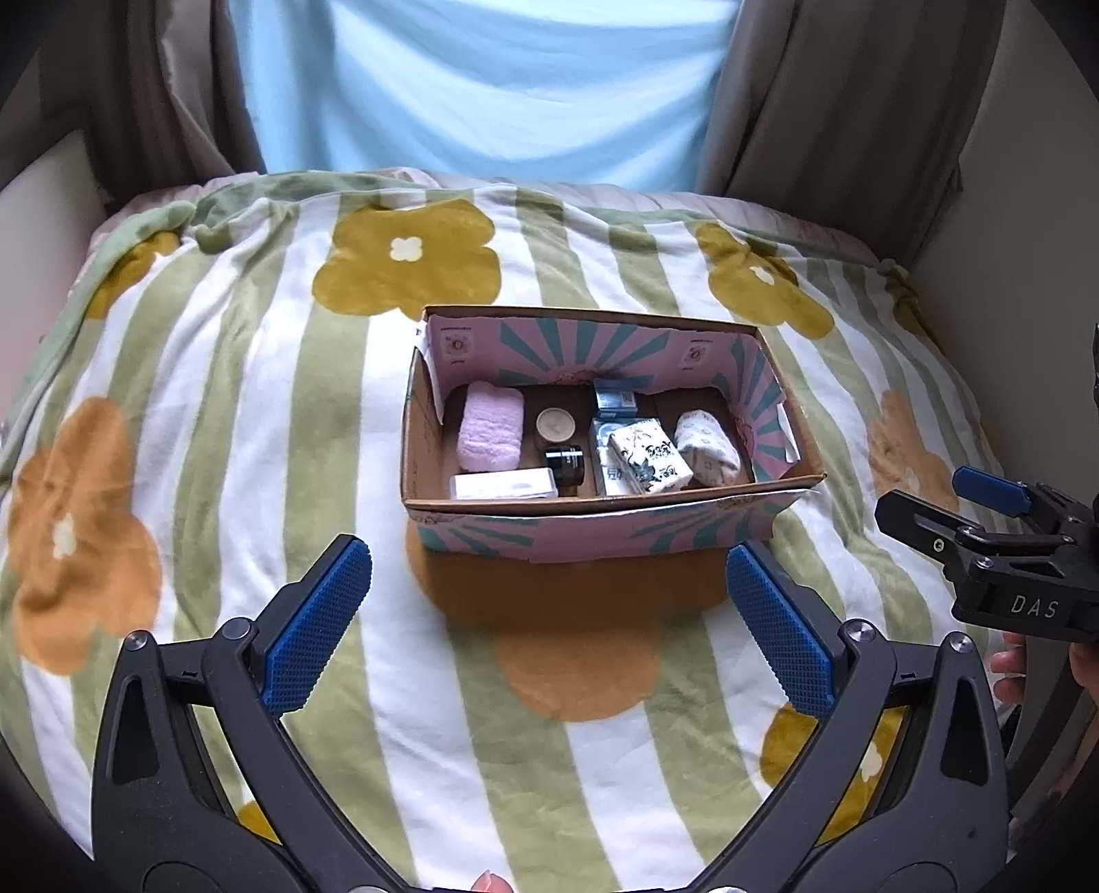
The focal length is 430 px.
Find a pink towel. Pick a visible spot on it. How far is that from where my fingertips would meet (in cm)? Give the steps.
Where the fingertips would meet: at (549, 531), depth: about 13.1 cm
Pink towel: at (490, 435), depth: about 34.9 cm
Ahead = object depth - fingertip depth = 34.9 - 13.1 = 21.8 cm
Right of the fingertips: about -4.9 cm
Down from the fingertips: about -2.2 cm
Straight-line distance = sqrt(ahead^2 + right^2 + down^2) = sqrt(21.8^2 + (-4.9)^2 + (-2.2)^2) = 22.5 cm
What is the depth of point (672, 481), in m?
0.321
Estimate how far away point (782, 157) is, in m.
0.724
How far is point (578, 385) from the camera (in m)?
0.422
